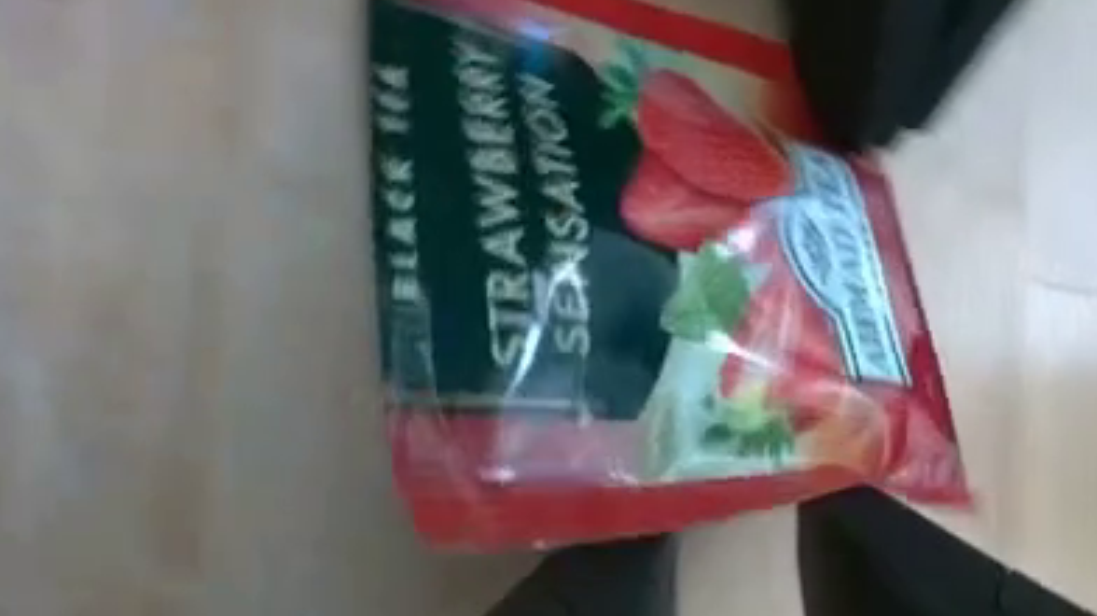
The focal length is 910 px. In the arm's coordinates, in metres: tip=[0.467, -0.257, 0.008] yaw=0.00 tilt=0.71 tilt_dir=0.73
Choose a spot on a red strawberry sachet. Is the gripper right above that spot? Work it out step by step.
Red strawberry sachet: pixel (659, 357)
Where the gripper would land: (699, 483)
Gap right in the image ≈ -0.021 m
Gap up in the image ≈ 0.014 m
Image right, in the arm's axes = (cos(yaw), sin(yaw)) = (cos(0.00), sin(0.00)) = (1.000, 0.000)
Image up, in the arm's axes = (-sin(yaw), cos(yaw)) = (0.000, 1.000)
Move = gap right × image right + gap up × image up = -0.021 × (1.000, 0.000) + 0.014 × (0.000, 1.000) = (-0.021, 0.014) m
Target = tip + move = (0.467, -0.257) + (-0.021, 0.014) = (0.446, -0.243) m
Length of the move = √((-0.021)² + 0.014²) = 0.025 m
Lined up (within 0.02 m)? 0.025 ≥ 0.02, so no
